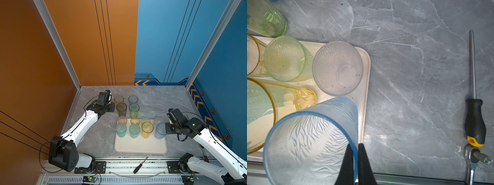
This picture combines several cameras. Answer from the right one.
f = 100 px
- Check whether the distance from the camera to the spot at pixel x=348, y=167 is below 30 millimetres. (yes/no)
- no
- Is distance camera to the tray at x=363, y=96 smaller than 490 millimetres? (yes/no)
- yes
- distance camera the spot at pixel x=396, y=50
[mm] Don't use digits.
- two hundred fifty-eight millimetres
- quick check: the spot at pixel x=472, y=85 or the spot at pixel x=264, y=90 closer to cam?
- the spot at pixel x=264, y=90
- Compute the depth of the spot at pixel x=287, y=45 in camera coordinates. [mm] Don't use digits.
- one hundred fifty-nine millimetres
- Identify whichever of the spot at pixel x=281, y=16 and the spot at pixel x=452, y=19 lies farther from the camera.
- the spot at pixel x=452, y=19
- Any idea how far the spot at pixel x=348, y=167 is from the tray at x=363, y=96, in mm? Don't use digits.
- one hundred eighty-six millimetres
